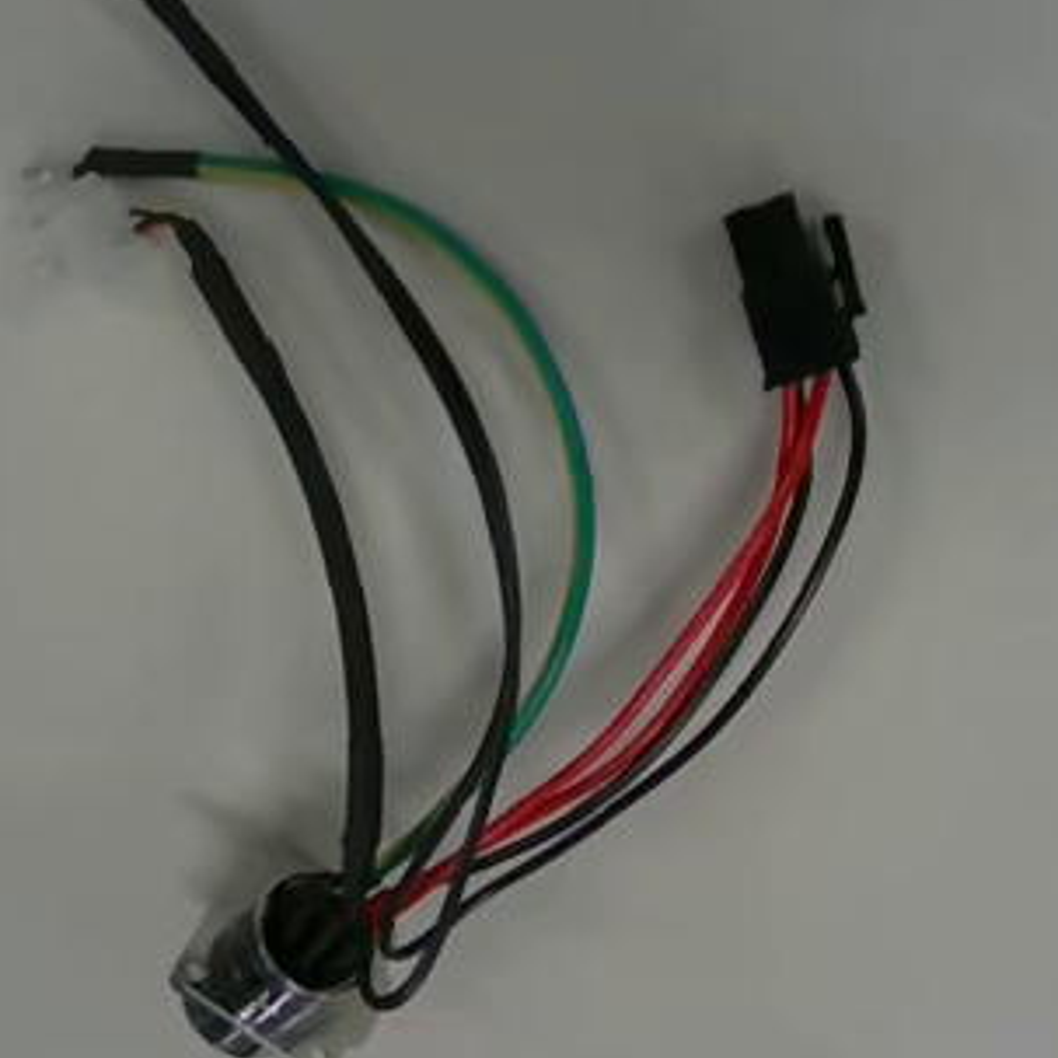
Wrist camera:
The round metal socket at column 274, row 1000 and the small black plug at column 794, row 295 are 136mm apart.
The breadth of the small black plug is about 16mm.
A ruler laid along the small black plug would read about 24mm.
